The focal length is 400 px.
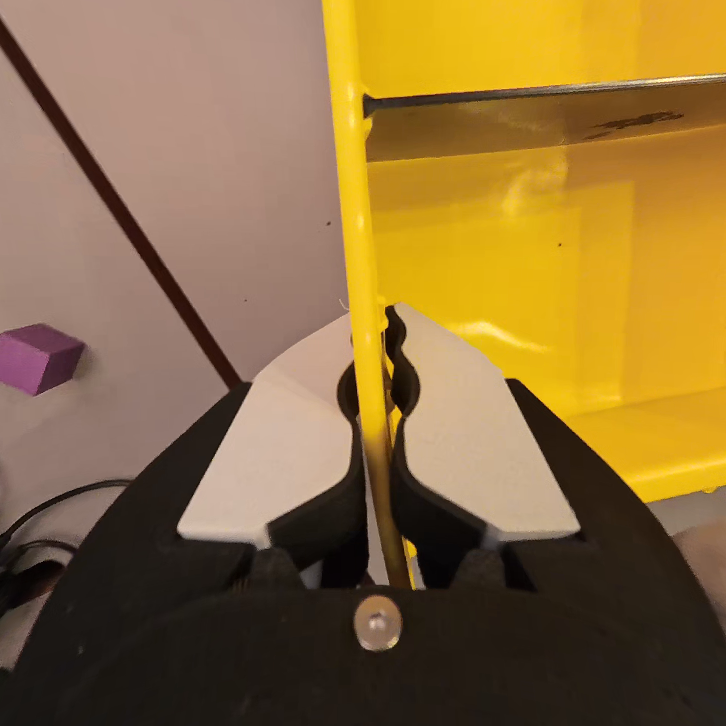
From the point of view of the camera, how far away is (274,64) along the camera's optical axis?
178 mm

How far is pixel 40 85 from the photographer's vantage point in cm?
19.1

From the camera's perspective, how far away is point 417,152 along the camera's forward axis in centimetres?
14.4

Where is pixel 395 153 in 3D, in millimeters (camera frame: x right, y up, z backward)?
(13, 78, -143)

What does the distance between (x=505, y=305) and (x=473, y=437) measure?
0.118m

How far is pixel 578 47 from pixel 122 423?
0.291 meters

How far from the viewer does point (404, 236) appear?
0.164 m

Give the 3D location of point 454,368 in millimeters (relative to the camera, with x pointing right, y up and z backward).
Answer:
(23, -1, -97)

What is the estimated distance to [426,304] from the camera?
175mm

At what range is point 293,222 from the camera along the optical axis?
0.647 ft

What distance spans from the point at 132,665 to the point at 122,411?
21.7 centimetres

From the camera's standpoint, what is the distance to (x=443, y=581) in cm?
17.1

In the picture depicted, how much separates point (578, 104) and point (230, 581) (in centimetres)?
14.3

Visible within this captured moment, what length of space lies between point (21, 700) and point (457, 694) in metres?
0.050

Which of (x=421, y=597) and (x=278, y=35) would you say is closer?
(x=421, y=597)

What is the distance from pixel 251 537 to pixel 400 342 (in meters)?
0.064

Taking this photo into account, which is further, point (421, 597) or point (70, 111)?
point (70, 111)

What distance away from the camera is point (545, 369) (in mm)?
191

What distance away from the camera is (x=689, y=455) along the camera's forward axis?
16.6cm

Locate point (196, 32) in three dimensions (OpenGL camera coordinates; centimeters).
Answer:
(-7.3, 14.8, -17.5)
